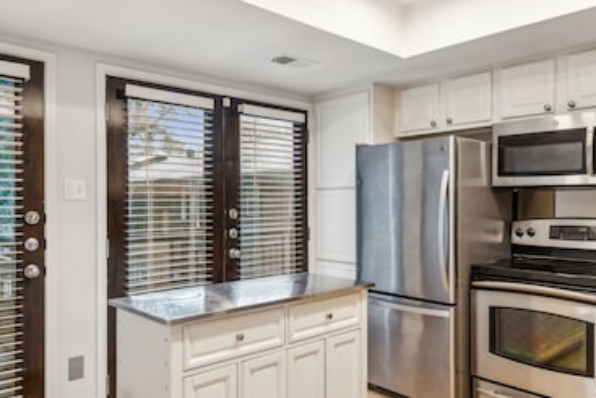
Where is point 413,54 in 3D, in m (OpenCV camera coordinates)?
(0.68, -0.85, 2.95)

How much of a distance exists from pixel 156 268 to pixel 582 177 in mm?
2553

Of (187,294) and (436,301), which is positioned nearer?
(187,294)

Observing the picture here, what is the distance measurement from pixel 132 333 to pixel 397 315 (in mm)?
1875

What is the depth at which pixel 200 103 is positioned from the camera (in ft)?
11.0

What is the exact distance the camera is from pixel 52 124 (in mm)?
2751

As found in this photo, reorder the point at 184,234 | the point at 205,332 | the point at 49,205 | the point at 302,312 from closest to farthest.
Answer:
the point at 205,332, the point at 302,312, the point at 49,205, the point at 184,234

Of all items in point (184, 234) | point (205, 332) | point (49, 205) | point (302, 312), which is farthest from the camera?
point (184, 234)

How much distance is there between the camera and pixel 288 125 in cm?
392

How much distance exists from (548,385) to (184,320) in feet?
6.91

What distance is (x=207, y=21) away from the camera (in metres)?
2.44

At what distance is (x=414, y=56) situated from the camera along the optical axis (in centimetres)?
296

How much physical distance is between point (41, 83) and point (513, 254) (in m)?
3.06

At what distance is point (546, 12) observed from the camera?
2400 mm

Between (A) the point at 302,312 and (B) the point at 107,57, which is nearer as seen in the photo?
(A) the point at 302,312

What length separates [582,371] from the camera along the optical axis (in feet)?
8.33

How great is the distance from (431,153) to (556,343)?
126 cm

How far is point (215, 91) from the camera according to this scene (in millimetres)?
3452

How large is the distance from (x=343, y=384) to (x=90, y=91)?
2144mm

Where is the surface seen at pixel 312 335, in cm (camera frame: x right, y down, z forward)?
(6, 57, 204)

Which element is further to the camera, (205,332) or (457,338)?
(457,338)

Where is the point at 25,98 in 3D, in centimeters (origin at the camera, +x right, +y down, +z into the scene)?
(-147, -54, 269)

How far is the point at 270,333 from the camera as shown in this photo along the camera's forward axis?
1.89m
